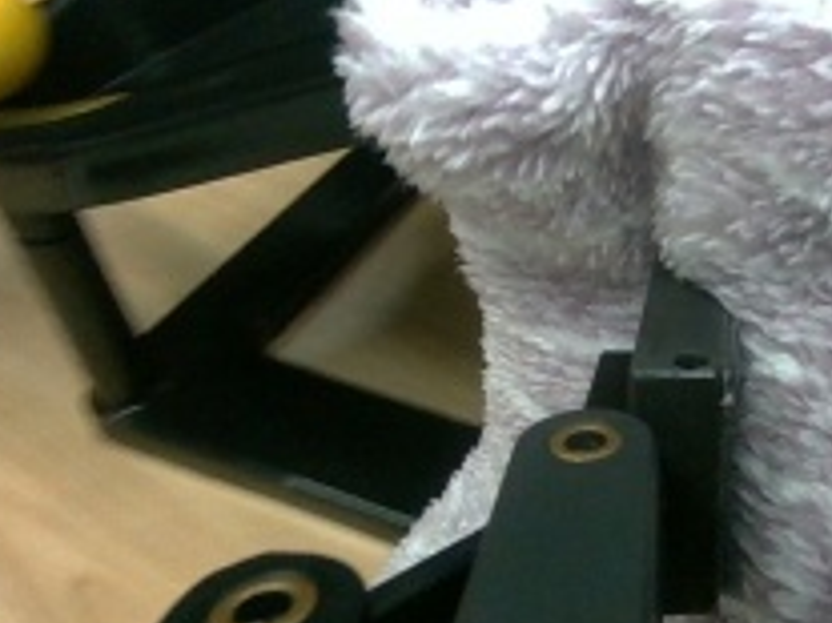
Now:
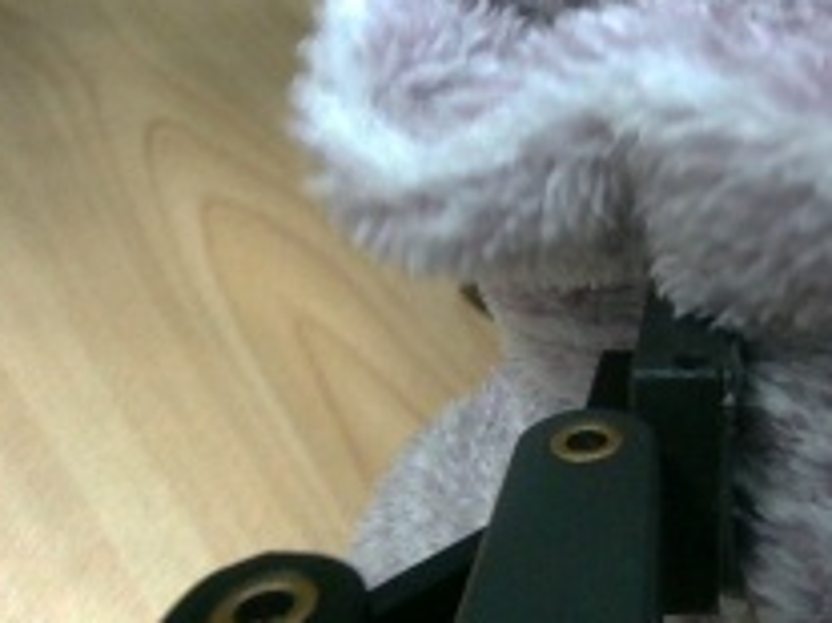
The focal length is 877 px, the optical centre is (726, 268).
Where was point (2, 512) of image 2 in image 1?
out of view
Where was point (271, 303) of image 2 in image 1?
out of view
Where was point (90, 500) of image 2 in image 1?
out of view
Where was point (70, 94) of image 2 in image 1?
out of view
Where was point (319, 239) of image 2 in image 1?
out of view
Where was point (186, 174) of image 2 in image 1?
out of view
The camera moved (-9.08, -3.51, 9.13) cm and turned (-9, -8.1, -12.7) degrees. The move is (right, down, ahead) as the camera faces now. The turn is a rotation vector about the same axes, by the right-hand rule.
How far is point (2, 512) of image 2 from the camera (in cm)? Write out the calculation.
Match in image 1: out of view, so can't triangulate
Estimated depth ≈ 15.0 cm
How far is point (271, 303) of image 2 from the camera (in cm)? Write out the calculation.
Match in image 1: out of view, so can't triangulate
Estimated depth ≈ 18.2 cm
